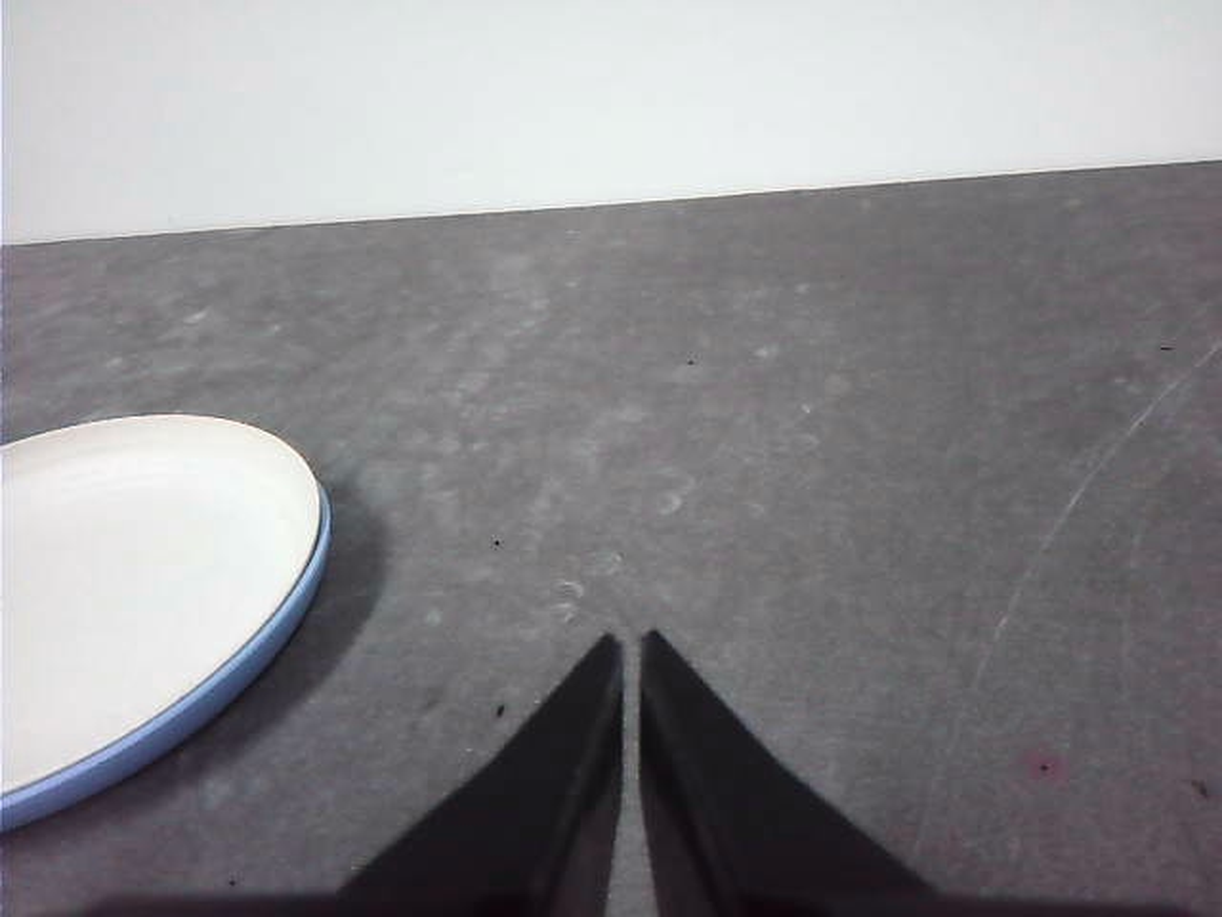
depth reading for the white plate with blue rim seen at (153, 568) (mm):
352
